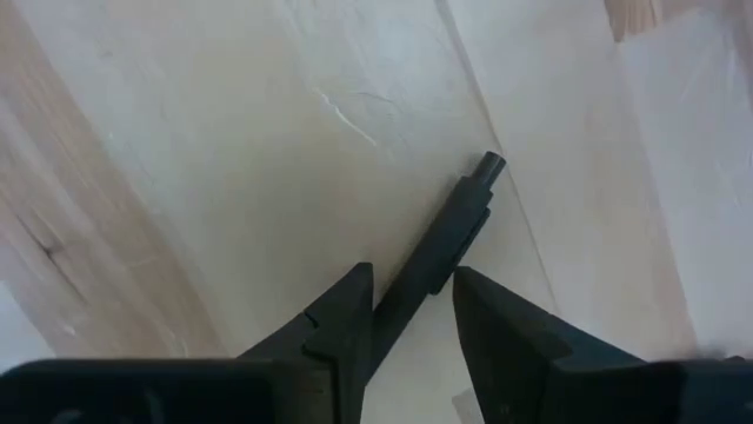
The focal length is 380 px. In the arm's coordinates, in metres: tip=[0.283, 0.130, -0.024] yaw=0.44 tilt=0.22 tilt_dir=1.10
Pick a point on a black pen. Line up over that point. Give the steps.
Black pen: at (453, 236)
Spot straight below the gripper: (414, 280)
Gap right in the picture ≈ 0.006 m
Gap up in the picture ≈ 0.016 m
Picture right, in the arm's axes = (cos(yaw), sin(yaw)) = (cos(0.44), sin(0.44)) = (0.905, 0.426)
Picture up, in the arm's axes = (-sin(yaw), cos(yaw)) = (-0.426, 0.905)
Move = gap right · picture right + gap up · picture up = 0.006 · (0.905, 0.426) + 0.016 · (-0.426, 0.905) = (-0.001, 0.017) m
Goal = tip + move = (0.283, 0.130) + (-0.001, 0.017) = (0.282, 0.147) m
Length of the move = √((-0.001)² + 0.017²) = 0.017 m
Lined up before the move (within 0.02 m)? 0.017 < 0.02, so yes
